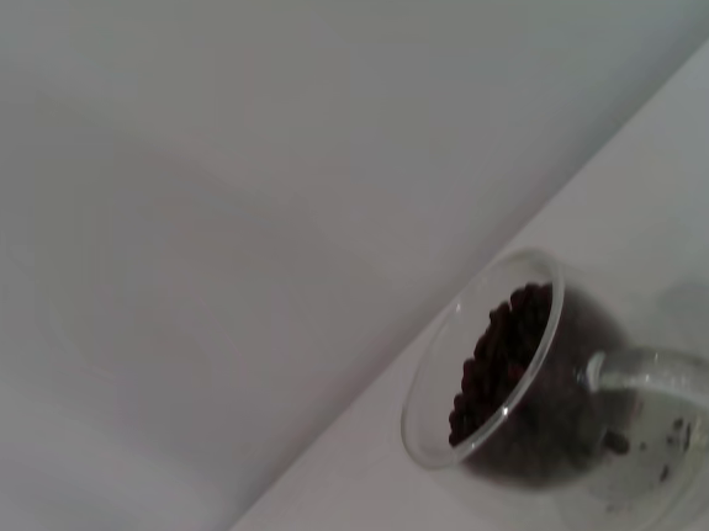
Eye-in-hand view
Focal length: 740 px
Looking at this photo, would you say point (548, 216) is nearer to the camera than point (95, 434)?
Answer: Yes
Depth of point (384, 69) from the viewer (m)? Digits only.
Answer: 0.46
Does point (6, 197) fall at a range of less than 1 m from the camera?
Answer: Yes
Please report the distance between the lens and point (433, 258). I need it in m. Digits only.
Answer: 0.54
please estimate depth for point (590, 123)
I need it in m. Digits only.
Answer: 0.48
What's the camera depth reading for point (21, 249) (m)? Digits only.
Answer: 0.54
